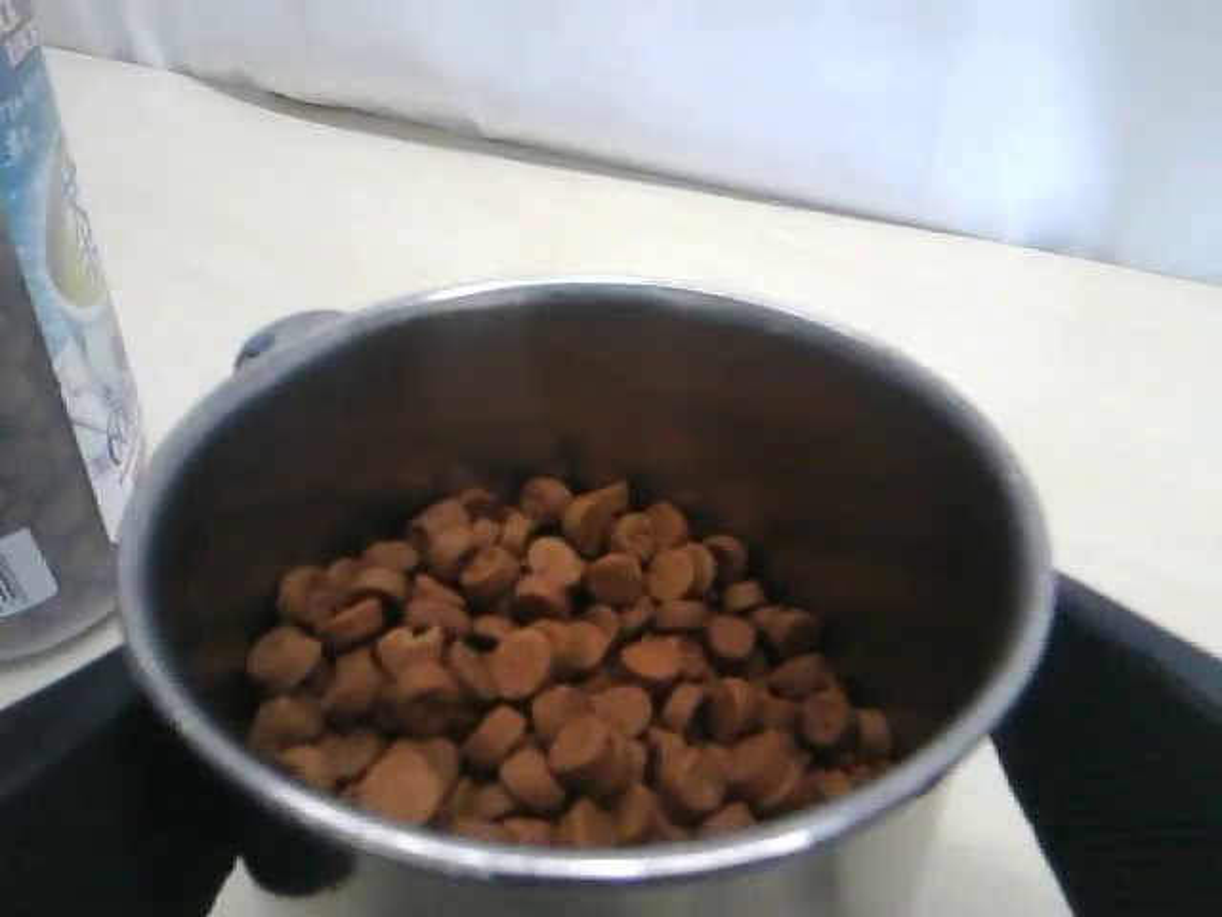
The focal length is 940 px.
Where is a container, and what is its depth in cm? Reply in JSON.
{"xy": [888, 505], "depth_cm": 11.0}
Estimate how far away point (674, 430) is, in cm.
12.5
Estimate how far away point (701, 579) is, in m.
0.120
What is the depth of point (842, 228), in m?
0.360
